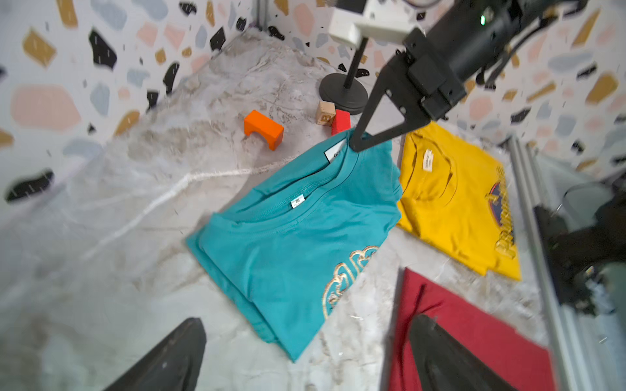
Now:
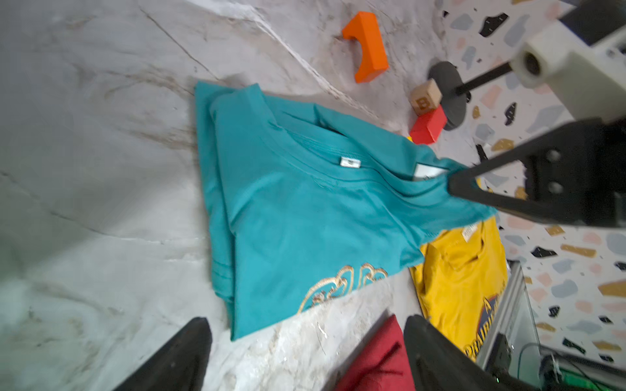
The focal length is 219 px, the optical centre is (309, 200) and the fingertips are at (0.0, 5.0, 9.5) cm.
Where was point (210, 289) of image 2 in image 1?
[262, 341]
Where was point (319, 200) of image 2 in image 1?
[291, 241]
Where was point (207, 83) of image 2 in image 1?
[190, 235]
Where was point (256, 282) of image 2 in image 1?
[284, 319]
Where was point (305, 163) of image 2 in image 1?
[268, 228]
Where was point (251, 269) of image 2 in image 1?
[276, 313]
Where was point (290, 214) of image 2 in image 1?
[279, 264]
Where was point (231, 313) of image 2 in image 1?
[282, 347]
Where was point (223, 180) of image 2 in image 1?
[229, 277]
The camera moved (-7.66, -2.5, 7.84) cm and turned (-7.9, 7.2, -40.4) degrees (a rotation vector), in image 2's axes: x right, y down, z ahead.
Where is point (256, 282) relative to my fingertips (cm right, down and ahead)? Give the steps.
Match in image 1: (284, 319)
Lens distortion: small, but non-square pixels can throw off triangulation
Estimated depth ≈ 16.2 cm
Right of the camera ≈ -3.9 cm
Down from the camera ≈ 5.7 cm
From the fingertips = (right, down, depth) - fingertips = (-3.9, 5.7, 16.2) - (0.0, 5.0, 9.5) = (-3.9, 0.7, 6.7) cm
Between the fingers? no
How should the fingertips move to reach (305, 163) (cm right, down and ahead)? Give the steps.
Match in image 1: (268, 228)
Lens distortion: small
Without the rotation = (268, 228) rotated by (7.9, -7.2, 40.4) degrees = (242, 157)
Disparity in x = 242 - 305 = -63 px
Pixels from centre = 242 - 309 = -67 px
Depth = (focal length · move right - pixels from centre · move ahead) / disparity = (219 · (-7.66) - (-67) · 7.84) / (-63) = (-1677.54 - (-525.28)) / (-63) = -1152.26 / (-63) = 18.3 cm
Right of the camera ≈ -0.4 cm
Down from the camera ≈ -2.9 cm
From the fingertips = (right, down, depth) - fingertips = (-0.4, -2.9, 18.3) - (0.0, 5.0, 9.5) = (-0.4, -7.9, 8.8) cm
Between the fingers? no
